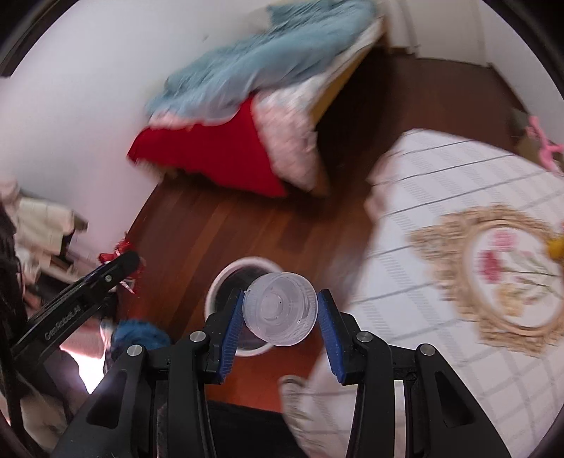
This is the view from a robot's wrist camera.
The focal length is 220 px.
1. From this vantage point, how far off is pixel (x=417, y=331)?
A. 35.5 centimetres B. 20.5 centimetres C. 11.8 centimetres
B
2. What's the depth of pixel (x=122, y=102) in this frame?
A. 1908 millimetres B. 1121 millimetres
B
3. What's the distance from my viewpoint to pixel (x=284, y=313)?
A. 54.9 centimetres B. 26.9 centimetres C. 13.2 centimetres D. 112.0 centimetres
C
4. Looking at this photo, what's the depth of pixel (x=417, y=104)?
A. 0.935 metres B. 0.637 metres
A
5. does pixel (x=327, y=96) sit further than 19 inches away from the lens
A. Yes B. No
A
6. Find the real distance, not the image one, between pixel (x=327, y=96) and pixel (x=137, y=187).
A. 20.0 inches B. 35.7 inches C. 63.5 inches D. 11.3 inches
C
